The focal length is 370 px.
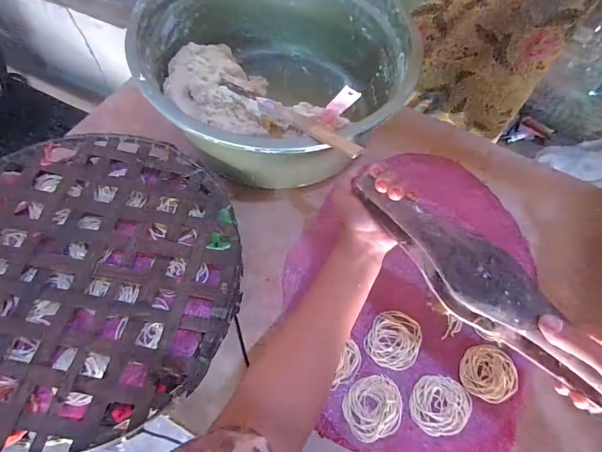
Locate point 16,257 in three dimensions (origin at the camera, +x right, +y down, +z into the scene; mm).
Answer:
(-372, 42, 485)

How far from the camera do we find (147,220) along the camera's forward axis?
1.707ft

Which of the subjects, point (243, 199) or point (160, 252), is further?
point (243, 199)

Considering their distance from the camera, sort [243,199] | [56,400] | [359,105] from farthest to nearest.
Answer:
[359,105], [243,199], [56,400]

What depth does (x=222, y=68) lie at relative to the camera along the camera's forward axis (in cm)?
58.0

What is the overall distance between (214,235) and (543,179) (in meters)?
0.559

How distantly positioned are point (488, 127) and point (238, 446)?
704mm

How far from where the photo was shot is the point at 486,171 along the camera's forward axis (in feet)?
2.126

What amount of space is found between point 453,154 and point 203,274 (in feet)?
1.529

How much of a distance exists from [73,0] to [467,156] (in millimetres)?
1146

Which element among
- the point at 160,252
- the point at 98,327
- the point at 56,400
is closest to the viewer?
the point at 56,400

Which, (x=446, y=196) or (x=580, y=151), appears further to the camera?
(x=580, y=151)

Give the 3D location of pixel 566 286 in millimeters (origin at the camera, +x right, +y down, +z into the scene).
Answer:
(400, 91, 561)

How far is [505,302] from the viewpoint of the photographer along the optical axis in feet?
1.117

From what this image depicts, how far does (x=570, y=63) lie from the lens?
71.5 centimetres

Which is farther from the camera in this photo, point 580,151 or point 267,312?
point 580,151

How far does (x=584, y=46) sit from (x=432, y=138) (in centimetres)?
33.4

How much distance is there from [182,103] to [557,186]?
629mm

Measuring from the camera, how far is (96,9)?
1.107 meters

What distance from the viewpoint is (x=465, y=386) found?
483mm

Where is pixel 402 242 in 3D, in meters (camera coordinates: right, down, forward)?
(0.117, 0.019, 0.431)

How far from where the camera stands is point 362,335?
508 mm

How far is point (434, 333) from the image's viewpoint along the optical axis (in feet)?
1.688
